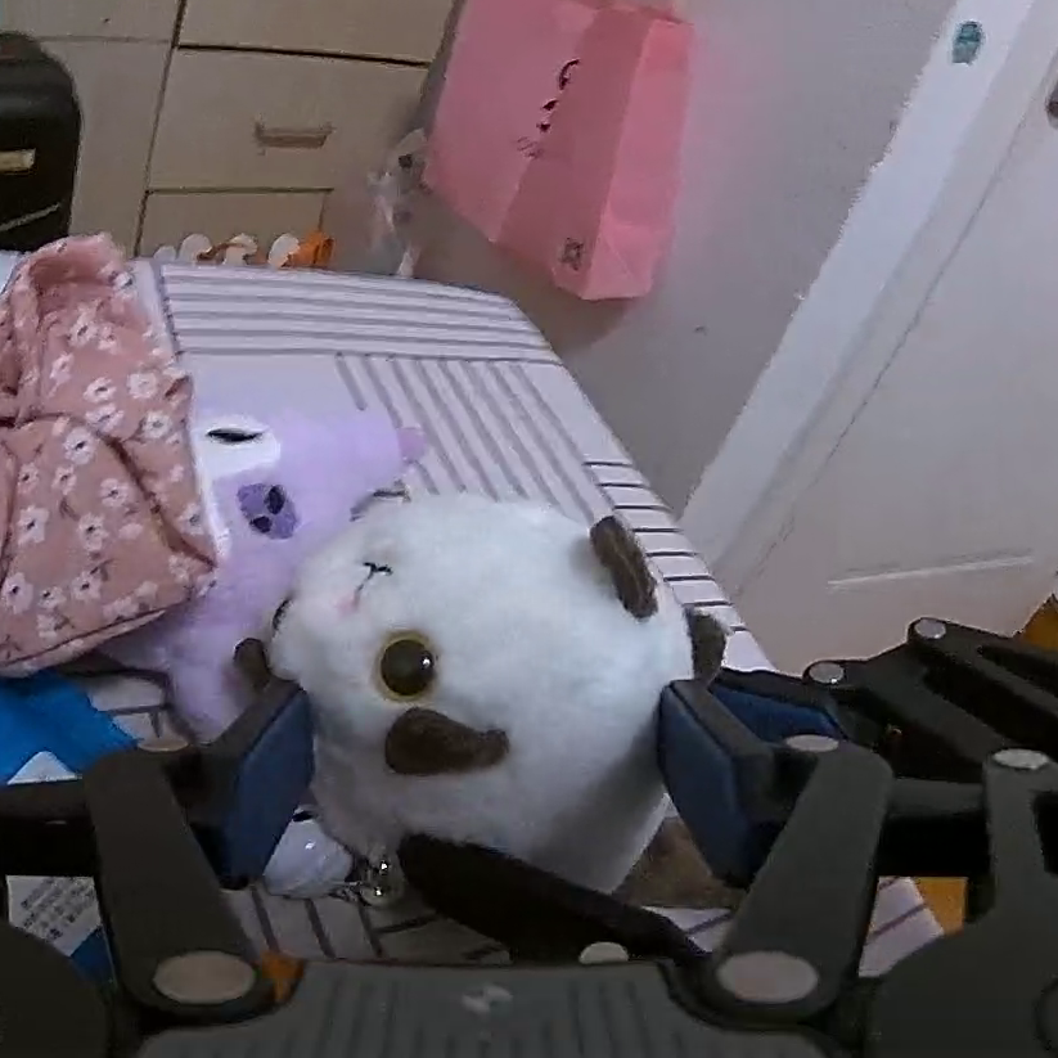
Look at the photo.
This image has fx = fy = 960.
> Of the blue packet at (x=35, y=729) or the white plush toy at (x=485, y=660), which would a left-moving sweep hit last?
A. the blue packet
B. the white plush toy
A
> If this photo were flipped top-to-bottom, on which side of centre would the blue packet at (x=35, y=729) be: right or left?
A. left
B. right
A
